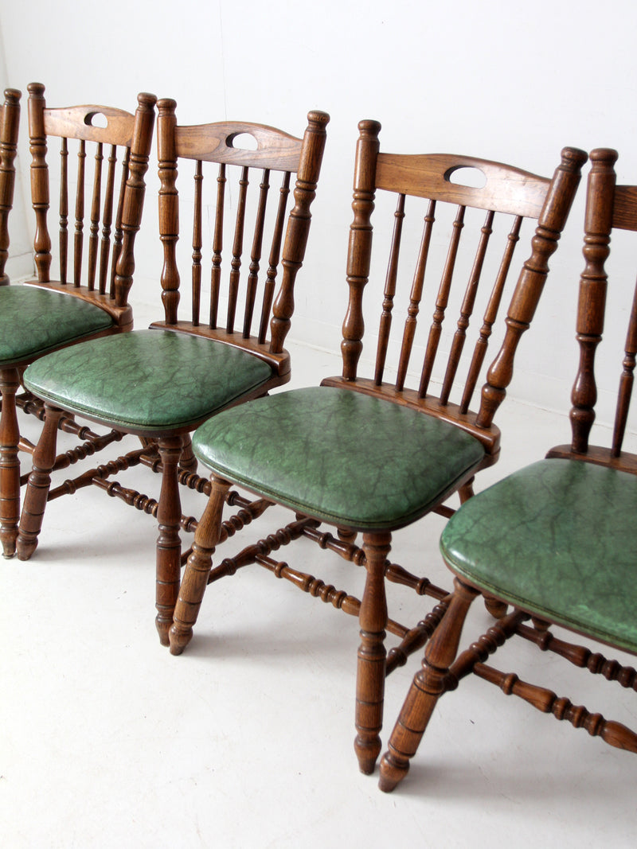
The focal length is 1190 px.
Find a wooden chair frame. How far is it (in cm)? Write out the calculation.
Location: (263, 349)
Edge pixels: (157, 629), (271, 128)
Apparent span = √((271 − 157)² + (629 − 128)²) = 514 px
Real span ≈ 96.9 cm
Depth = focal length × real span / apparent span = 1190 × 96.9 / 514 = 224.3 cm
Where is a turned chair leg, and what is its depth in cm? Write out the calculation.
Location: (371, 653)
Edge pixels: (366, 773), (377, 534)
Apparent span = √((377 − 366)² + (773 − 534)²) = 239 px
Real span ≈ 37.3 cm
Depth = focal length × real span / apparent span = 1190 × 37.3 / 239 = 185.7 cm
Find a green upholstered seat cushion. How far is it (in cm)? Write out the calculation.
Location: (341, 456)
Edge pixels: (193, 438), (470, 469)
Apparent span = √((470 − 193)² + (469 − 438)²) = 279 px
Real span ≈ 43.7 cm
Depth = focal length × real span / apparent span = 1190 × 43.7 / 279 = 186.4 cm
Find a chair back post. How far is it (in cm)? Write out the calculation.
Location: (591, 291)
Edge pixels: (578, 452), (603, 149)
Apparent span = √((603 − 578)² + (452 − 149)²) = 304 px
Real span ≈ 48.2 cm
Depth = focal length × real span / apparent span = 1190 × 48.2 / 304 = 188.7 cm
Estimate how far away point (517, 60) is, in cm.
284.3
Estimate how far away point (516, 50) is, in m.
2.83
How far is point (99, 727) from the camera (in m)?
1.97
